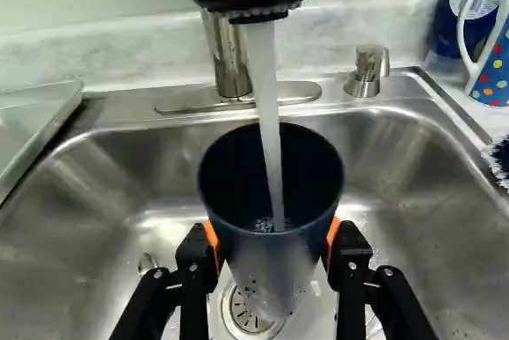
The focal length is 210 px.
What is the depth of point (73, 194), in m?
0.303
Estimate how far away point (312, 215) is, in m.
0.166
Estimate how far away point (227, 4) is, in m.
0.070
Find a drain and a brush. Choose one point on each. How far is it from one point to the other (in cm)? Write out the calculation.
Drain: pixel (251, 329), depth ~ 33.1 cm
Brush: pixel (507, 153), depth ~ 19.9 cm
Offset in the image plane ~ 37.4 cm
Depth offset = 33.1 - 19.9 = 13.2 cm
Straight-line distance = sqrt(offset in the image plane**2 + depth offset**2) = sqrt(37.4**2 + 13.2**2) = 39.7 cm
